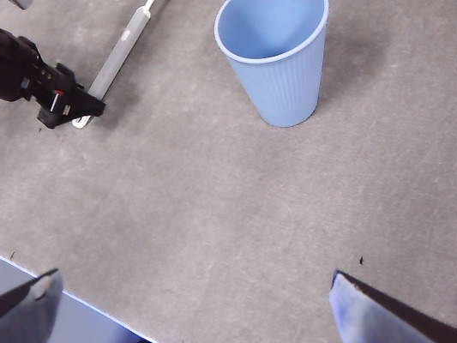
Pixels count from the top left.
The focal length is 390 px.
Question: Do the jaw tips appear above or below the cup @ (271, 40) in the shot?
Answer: Below

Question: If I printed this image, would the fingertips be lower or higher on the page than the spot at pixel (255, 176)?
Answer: Lower

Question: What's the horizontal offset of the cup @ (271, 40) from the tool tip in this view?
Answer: Right by 6.4 cm

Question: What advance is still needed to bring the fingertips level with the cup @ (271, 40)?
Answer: 25.5 cm

